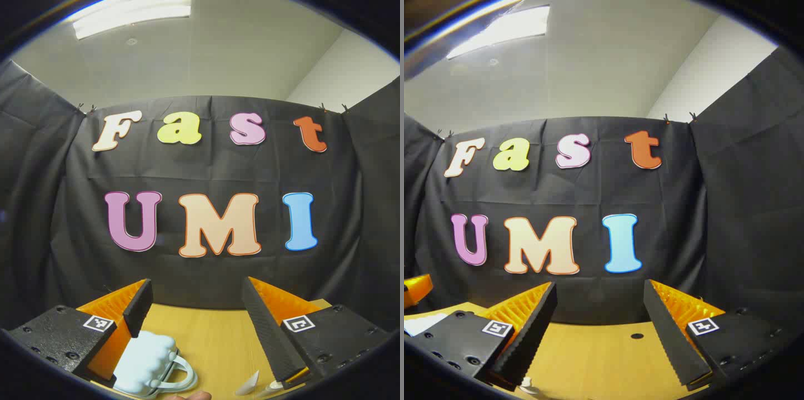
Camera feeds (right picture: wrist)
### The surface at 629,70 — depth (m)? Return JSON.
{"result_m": 1.583}

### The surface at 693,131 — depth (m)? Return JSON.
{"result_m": 1.007}

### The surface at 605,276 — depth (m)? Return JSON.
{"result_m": 0.764}

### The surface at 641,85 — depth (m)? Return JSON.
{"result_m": 1.829}

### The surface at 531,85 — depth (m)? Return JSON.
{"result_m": 1.784}

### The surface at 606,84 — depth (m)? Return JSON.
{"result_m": 1.865}

